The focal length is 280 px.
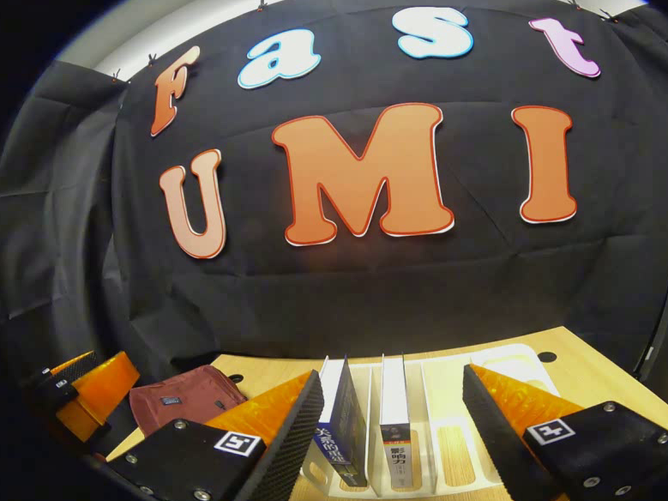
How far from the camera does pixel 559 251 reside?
0.498m

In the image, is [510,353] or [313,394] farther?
[510,353]

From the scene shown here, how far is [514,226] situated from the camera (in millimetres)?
500

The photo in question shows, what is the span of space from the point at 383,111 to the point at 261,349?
2.547ft

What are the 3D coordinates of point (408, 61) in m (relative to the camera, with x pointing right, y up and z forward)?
(0.133, 0.452, 0.436)

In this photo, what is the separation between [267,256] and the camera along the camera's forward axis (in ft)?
2.110

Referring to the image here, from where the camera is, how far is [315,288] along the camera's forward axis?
649mm

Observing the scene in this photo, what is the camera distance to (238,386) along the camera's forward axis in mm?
625

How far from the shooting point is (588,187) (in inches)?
16.60

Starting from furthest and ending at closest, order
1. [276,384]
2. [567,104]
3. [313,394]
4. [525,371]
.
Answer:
[276,384], [567,104], [525,371], [313,394]

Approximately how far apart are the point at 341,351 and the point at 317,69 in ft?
2.616

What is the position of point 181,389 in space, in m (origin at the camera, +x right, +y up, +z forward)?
(-0.328, -0.312, 0.436)

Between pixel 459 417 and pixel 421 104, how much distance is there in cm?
69.4

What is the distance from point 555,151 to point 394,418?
2.068 feet

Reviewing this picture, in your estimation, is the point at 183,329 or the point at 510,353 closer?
the point at 510,353

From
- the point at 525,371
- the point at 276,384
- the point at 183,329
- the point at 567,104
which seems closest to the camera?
the point at 525,371

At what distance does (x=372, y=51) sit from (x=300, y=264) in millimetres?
572

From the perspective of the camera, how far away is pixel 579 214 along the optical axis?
450 millimetres

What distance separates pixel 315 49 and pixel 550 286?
874 mm

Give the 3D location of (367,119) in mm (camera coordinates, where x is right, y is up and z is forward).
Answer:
(57, 296, 494)

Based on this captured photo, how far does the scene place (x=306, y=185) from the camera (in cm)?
56.3

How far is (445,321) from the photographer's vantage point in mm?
629

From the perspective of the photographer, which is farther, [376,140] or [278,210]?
[278,210]
